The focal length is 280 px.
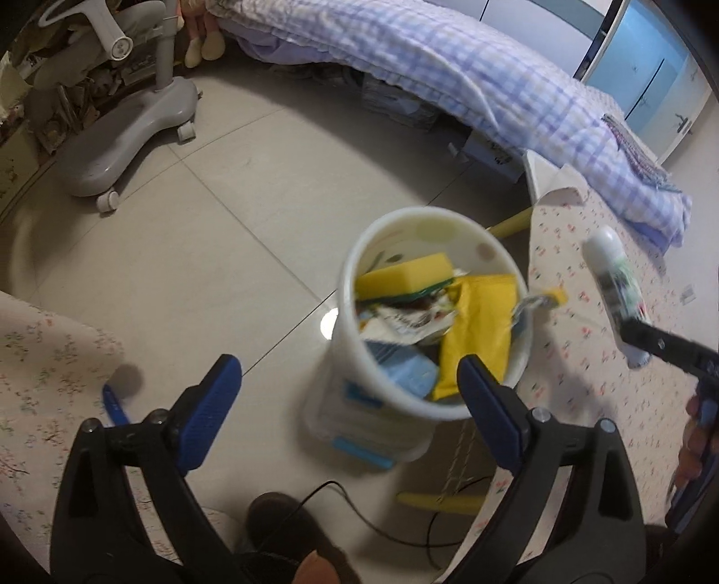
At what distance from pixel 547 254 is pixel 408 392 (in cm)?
22.4

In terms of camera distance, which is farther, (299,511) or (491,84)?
(491,84)

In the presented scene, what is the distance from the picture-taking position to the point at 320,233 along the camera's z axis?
23.26 inches

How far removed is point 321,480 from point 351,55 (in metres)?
0.955

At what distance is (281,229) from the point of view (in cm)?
58.0

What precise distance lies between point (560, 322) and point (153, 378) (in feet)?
2.059

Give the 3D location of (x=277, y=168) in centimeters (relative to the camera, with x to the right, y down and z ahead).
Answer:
(-18.4, -29.8, 65.8)

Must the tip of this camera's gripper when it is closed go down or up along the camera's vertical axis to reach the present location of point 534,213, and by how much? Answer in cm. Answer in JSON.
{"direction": "up", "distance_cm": 12.3}

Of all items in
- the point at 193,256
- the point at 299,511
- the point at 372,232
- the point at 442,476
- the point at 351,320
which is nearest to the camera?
the point at 351,320

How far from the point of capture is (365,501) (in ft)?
1.241

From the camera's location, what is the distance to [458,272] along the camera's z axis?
0.293m

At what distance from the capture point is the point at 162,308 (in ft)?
1.516

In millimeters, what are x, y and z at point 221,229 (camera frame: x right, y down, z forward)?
(-279, -117, 556)

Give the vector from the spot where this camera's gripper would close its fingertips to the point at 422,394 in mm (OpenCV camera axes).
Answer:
(61, 57, 79)

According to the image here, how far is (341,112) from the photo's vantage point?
81.3 centimetres

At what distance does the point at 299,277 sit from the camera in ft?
1.770

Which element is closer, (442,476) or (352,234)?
(442,476)

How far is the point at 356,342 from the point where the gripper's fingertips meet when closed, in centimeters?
5.3

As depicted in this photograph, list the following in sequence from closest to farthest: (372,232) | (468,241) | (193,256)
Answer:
1. (372,232)
2. (468,241)
3. (193,256)

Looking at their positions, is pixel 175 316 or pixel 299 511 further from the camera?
pixel 175 316

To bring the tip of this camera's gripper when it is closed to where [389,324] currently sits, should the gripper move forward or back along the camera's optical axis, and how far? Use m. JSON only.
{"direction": "forward", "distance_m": 0.076}

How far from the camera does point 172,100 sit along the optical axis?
23.76 inches

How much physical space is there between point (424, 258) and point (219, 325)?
39.9 cm

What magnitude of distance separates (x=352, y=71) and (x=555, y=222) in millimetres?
965

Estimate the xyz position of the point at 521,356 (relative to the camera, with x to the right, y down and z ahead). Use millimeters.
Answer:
(153, 66, 206)

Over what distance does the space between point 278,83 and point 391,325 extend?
3.629ft

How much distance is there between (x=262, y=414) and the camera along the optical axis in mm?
420
